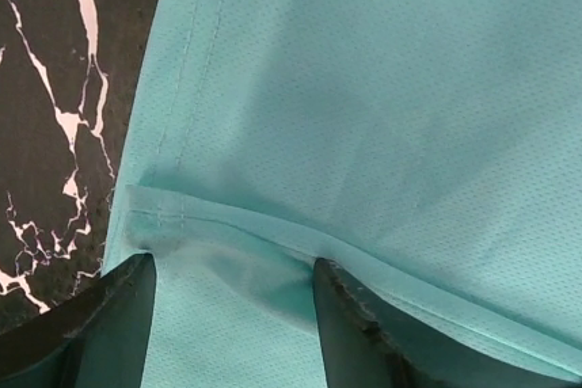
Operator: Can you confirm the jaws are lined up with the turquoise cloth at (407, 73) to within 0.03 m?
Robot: no
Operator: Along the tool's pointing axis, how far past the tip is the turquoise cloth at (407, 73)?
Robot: roughly 0.026 m
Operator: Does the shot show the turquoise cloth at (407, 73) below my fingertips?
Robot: no
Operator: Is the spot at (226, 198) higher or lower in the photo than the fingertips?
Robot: higher
